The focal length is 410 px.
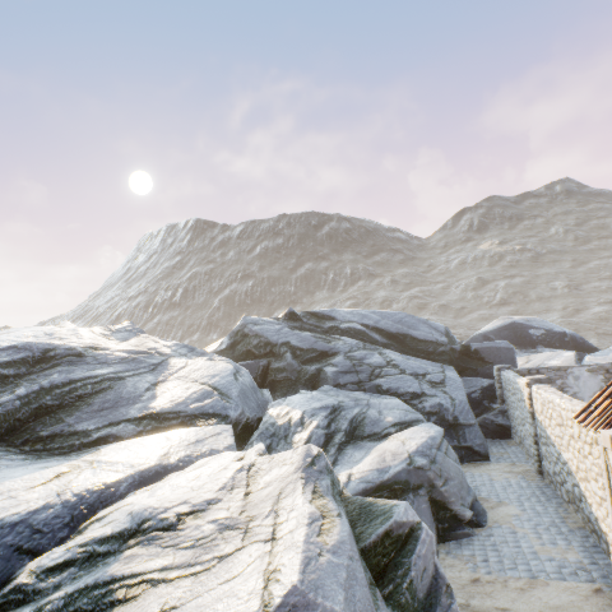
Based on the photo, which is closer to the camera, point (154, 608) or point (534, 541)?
point (154, 608)

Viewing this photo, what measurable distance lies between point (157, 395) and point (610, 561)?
11437 mm

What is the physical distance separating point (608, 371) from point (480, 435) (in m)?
7.28

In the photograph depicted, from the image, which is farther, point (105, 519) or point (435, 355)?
point (435, 355)

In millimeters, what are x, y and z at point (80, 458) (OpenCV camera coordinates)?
(-5015, 3417, 8367)

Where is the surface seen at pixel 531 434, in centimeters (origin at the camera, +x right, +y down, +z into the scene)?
(738, 435, 1404)

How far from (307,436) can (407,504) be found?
628 centimetres

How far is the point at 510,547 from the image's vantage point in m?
9.32

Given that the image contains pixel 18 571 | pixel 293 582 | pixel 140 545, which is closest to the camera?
pixel 293 582

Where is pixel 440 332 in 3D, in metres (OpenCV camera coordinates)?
(7.36, 1.63, 23.54)

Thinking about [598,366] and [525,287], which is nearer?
[598,366]

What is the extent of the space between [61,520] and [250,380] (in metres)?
9.45

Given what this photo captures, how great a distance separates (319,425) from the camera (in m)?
12.3

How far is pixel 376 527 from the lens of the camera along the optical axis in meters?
5.20

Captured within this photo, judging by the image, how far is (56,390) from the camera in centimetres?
1090

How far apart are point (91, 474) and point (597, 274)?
270 feet

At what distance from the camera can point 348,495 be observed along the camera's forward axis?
21.7ft

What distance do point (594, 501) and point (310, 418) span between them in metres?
7.16

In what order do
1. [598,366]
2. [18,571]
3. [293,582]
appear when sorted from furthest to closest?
1. [598,366]
2. [18,571]
3. [293,582]

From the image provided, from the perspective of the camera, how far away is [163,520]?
475 cm

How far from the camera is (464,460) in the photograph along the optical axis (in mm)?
15869

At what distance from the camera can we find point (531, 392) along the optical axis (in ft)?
45.5

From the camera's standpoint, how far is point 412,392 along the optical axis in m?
17.2
